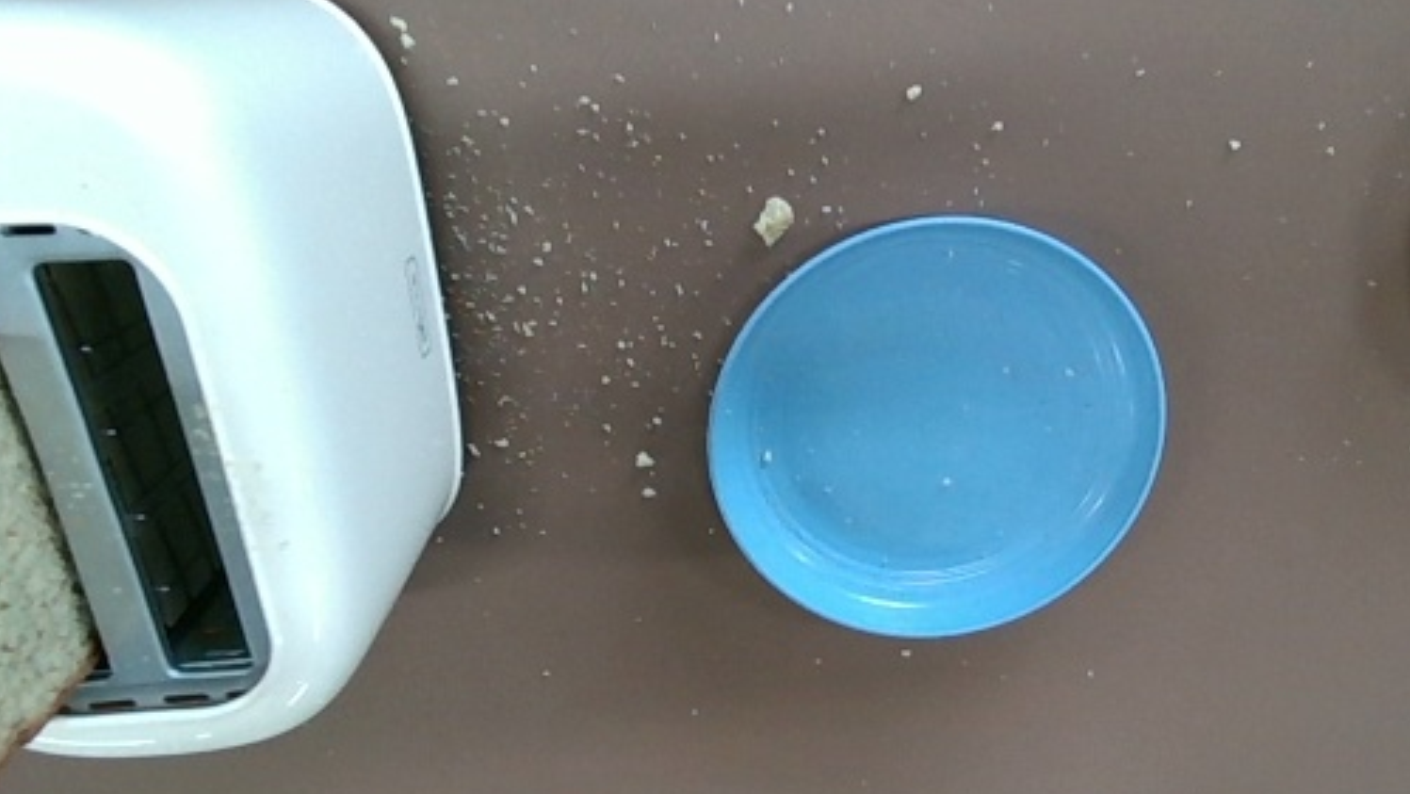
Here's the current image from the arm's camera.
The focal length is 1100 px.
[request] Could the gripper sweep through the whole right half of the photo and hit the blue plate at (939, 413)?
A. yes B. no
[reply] A
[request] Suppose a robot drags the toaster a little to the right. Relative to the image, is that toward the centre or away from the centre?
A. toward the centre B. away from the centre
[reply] A
